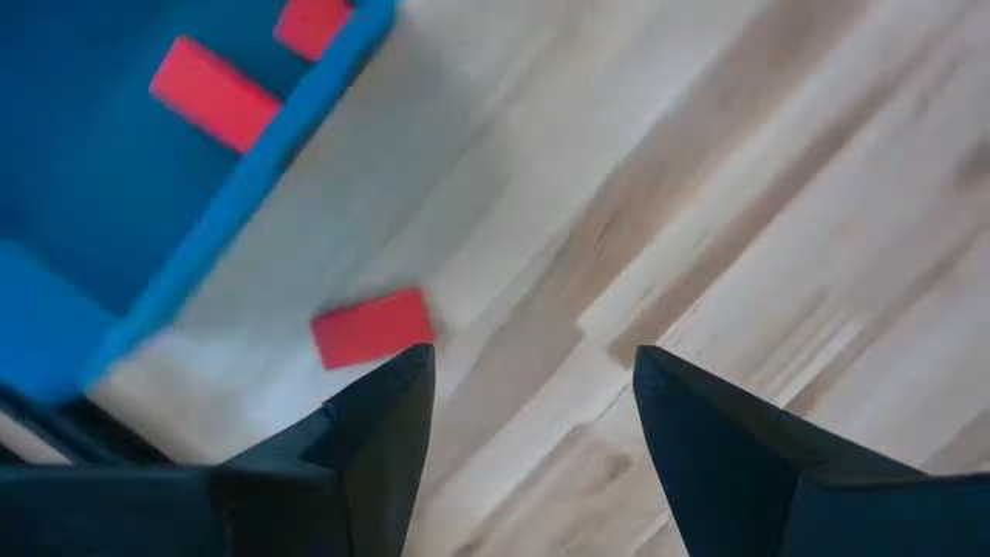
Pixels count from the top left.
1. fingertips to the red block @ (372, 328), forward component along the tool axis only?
5.9in ahead.
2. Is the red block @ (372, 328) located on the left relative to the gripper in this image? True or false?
true
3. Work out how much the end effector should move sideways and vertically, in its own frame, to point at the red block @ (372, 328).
Go 3.1in to the left and 2.4in down.
